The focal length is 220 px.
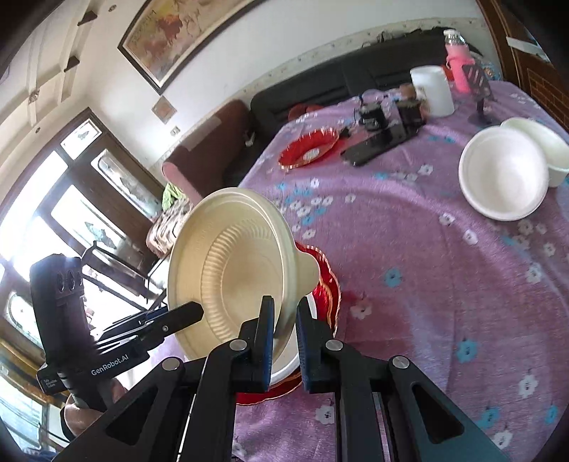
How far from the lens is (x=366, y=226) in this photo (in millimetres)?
279

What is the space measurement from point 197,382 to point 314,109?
4.531ft

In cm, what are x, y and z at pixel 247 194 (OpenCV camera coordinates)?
(-2.2, -3.5, 14.5)

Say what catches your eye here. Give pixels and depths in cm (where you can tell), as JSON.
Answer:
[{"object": "cream ribbed plate", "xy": [230, 263], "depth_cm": 19.5}, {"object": "phone", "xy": [373, 147], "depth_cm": 36.3}, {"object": "white cup", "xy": [431, 90], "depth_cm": 27.8}, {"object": "small red plate", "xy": [309, 147], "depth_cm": 51.0}, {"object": "pink bottle", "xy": [459, 64]}]

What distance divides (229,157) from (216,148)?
14.2 cm

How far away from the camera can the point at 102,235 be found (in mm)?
2282

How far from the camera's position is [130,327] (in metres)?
0.174

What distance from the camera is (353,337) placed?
0.657 ft

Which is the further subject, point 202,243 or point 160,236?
point 160,236

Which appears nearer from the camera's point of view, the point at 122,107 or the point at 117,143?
the point at 122,107

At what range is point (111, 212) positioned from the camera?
2382 mm

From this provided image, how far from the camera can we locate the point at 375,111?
376mm

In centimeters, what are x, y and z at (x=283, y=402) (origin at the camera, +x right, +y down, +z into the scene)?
(0.4, 16.7, 18.9)

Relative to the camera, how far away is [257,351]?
79 millimetres

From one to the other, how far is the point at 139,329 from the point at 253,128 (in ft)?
6.287

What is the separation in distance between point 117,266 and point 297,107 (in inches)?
63.29

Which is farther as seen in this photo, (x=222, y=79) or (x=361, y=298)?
(x=222, y=79)

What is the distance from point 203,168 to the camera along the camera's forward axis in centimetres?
138.1
